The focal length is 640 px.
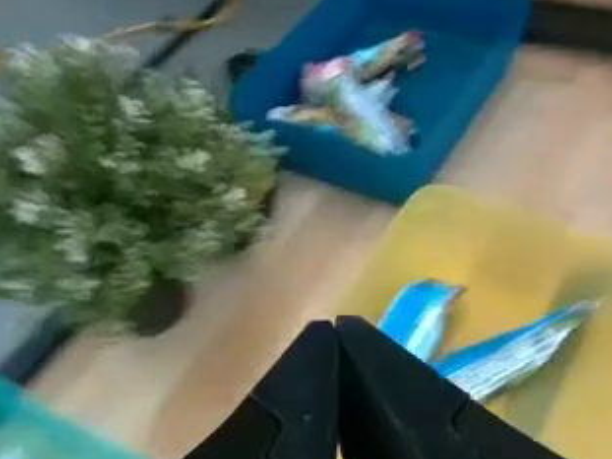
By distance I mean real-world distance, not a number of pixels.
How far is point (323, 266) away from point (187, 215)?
16.4 cm

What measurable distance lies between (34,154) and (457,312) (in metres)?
0.302

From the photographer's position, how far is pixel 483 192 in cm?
54.4

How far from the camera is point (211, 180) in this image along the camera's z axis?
39.1 centimetres

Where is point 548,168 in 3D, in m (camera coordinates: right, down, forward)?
(0.202, -0.051, 0.552)

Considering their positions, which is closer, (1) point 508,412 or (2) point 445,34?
(1) point 508,412

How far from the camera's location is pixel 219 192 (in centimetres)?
39.3

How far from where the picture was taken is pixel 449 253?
0.482 m

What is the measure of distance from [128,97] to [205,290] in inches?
7.75

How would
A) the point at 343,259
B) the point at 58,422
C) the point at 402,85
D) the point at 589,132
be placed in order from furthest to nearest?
the point at 402,85 → the point at 589,132 → the point at 343,259 → the point at 58,422

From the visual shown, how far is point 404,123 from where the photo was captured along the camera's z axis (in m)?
0.578

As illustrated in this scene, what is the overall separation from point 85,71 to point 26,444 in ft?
0.826

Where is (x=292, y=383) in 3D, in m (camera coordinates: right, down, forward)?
(-0.002, 0.019, 0.078)

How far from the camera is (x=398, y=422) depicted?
69 mm

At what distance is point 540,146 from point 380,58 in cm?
17.2

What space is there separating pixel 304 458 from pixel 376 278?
37.9 centimetres

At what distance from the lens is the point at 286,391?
7.6cm

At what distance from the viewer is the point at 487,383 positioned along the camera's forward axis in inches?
16.01

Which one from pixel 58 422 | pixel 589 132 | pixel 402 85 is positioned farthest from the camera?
pixel 402 85

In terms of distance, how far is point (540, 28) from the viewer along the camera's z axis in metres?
0.664

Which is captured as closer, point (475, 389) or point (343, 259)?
point (475, 389)

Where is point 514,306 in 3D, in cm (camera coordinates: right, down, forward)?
(14.5, 5.4, 45.8)

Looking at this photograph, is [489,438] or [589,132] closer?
[489,438]
